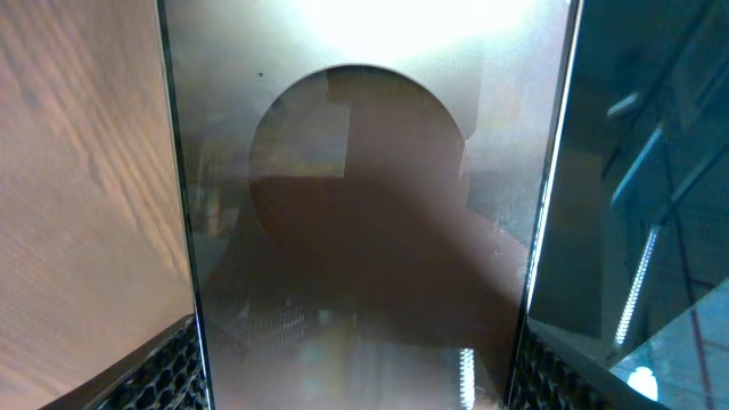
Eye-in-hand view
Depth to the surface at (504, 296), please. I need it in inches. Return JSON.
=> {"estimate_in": 3.5}
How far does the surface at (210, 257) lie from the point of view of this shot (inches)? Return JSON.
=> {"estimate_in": 3.4}
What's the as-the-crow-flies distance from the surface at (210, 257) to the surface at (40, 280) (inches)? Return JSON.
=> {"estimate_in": 15.3}
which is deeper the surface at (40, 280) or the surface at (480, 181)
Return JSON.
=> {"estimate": "surface at (40, 280)"}
